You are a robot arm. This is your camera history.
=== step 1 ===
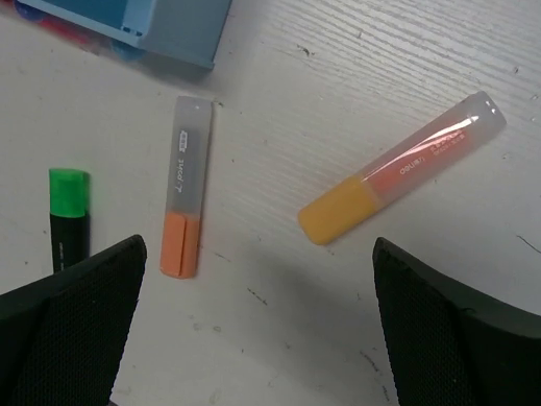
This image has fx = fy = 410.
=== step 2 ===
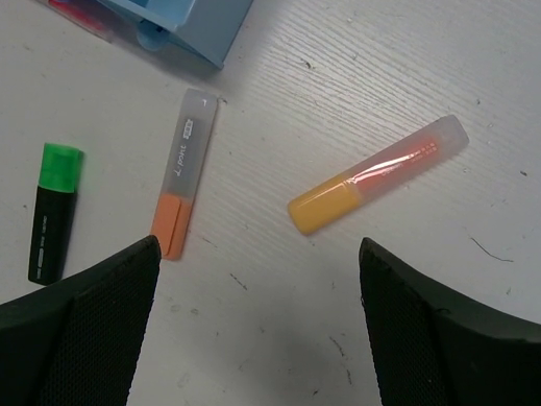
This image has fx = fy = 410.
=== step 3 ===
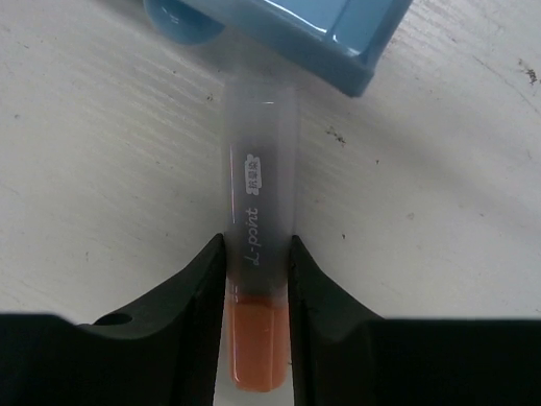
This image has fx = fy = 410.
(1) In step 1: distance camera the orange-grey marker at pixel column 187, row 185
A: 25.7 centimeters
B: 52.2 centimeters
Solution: A
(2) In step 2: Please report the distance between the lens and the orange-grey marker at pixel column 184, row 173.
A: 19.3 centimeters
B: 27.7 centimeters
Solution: B
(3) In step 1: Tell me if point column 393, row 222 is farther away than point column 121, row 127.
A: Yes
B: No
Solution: B
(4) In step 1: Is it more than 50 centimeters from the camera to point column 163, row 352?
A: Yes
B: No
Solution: B
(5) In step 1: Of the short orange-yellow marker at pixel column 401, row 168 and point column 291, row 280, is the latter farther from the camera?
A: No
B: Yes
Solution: B
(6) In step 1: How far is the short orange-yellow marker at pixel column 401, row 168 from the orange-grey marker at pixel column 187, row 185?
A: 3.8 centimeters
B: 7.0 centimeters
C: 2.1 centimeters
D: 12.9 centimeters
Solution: D
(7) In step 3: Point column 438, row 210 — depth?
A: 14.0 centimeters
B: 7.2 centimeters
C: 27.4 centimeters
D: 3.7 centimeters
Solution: A
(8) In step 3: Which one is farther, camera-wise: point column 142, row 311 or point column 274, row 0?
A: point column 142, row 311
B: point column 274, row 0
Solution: B
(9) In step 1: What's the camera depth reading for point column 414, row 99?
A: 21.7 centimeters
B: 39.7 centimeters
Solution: A
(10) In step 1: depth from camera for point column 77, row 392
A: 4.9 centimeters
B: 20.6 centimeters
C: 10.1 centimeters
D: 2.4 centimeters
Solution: C
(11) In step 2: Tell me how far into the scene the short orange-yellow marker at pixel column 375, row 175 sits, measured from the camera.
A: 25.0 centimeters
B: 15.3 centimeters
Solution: A
